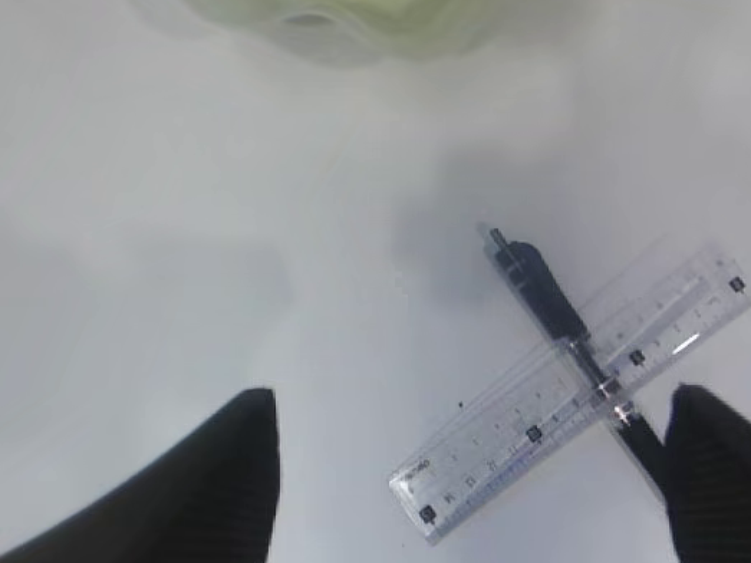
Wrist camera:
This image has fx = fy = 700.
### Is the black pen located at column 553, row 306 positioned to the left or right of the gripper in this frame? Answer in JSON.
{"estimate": "right"}

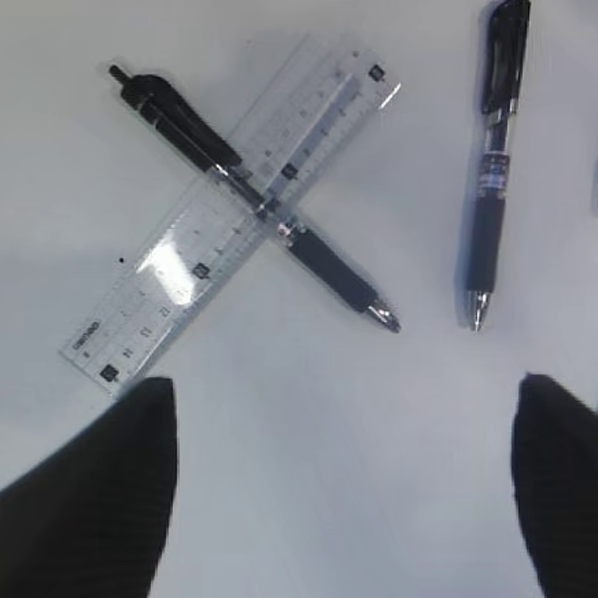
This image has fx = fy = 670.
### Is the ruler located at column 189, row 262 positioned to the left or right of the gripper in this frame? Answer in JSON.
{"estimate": "left"}

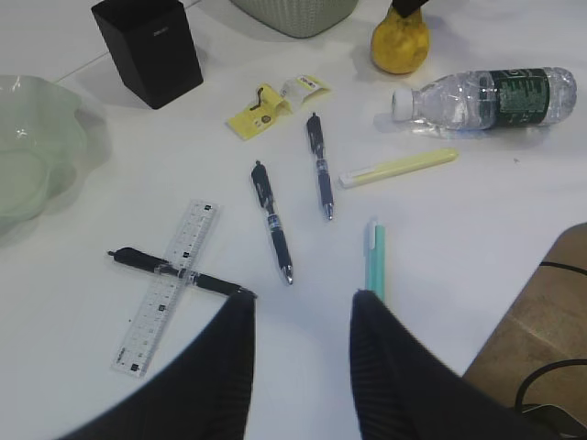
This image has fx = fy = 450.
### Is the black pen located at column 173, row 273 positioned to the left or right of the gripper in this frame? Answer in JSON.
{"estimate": "left"}

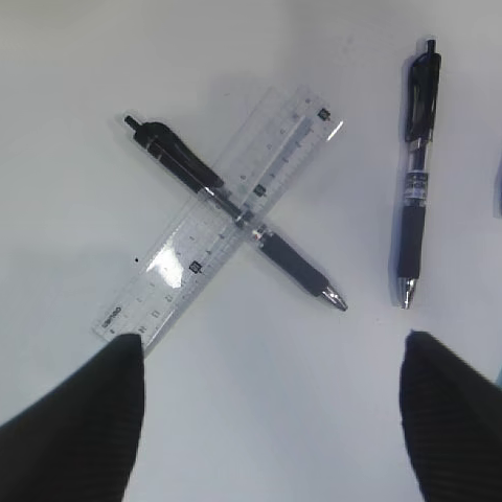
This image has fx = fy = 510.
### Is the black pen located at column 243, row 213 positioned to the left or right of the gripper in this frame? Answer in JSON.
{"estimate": "left"}

